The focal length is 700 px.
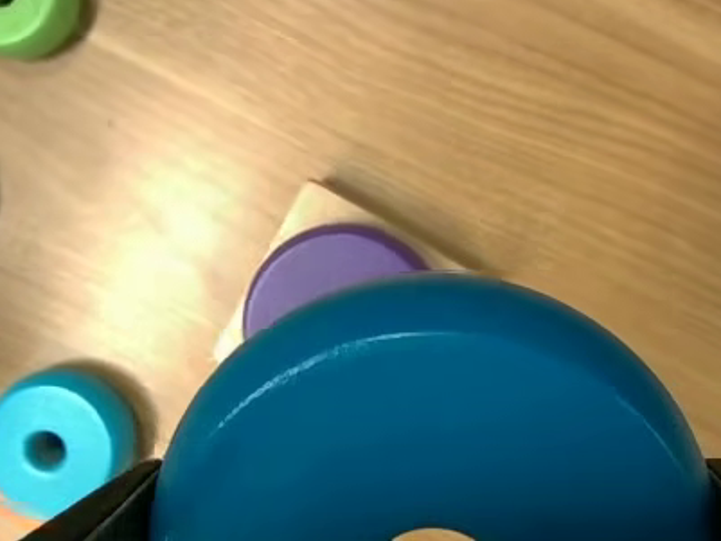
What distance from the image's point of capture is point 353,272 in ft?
0.850

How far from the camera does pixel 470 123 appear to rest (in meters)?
0.285

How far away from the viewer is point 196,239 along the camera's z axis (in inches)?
12.12

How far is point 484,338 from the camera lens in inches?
2.74

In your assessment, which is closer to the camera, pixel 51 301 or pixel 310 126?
pixel 310 126

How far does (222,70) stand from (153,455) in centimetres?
17.1

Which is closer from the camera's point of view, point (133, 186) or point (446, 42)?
point (446, 42)

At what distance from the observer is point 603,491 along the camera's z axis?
0.236 feet

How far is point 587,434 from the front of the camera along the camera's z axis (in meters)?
0.070

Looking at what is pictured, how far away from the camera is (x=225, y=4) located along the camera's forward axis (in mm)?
294

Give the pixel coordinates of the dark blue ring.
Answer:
(434, 441)

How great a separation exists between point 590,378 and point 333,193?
0.215 meters

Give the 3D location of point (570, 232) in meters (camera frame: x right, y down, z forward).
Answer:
(0.088, -0.016, 0.284)

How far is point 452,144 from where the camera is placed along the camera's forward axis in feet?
0.942

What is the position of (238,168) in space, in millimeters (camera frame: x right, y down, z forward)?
(-51, -44, 302)

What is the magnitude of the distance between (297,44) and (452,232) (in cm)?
10.2

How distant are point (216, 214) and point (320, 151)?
53 mm

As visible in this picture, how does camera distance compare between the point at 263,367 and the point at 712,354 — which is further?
the point at 712,354
